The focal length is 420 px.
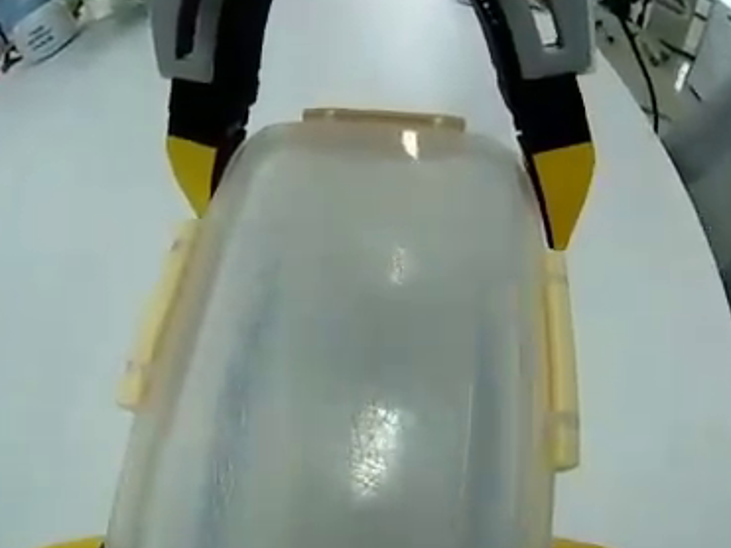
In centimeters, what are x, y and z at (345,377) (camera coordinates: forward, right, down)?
(9.8, -0.5, 2.5)

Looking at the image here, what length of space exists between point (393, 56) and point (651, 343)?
0.29m

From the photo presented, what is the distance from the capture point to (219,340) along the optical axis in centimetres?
10.3

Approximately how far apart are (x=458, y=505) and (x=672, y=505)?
13.8cm

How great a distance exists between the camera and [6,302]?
0.660 ft

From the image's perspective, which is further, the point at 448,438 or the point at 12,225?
the point at 12,225

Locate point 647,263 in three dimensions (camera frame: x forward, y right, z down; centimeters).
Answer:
(20.2, 16.2, -1.4)

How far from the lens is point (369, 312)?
0.351ft

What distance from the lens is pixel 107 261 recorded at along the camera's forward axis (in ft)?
0.69

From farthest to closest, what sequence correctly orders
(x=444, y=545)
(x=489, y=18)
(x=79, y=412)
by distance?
(x=79, y=412)
(x=489, y=18)
(x=444, y=545)

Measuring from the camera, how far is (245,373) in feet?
0.32

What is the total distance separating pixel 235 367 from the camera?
0.10 metres

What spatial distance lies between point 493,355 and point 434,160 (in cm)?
6.7

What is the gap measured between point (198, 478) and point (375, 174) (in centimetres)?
10.0

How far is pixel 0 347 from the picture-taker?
182 mm

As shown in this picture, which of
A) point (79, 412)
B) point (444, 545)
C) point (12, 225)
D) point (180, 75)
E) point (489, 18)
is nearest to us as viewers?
point (444, 545)

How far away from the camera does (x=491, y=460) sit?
0.09 meters

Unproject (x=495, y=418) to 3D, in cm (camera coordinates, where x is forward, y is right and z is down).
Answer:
(9.2, 3.1, 3.3)

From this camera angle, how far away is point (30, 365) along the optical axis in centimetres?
17.5

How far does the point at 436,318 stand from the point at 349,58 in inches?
11.73

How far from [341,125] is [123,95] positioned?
320 millimetres

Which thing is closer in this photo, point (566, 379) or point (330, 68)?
point (566, 379)

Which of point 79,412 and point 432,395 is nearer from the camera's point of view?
point 432,395
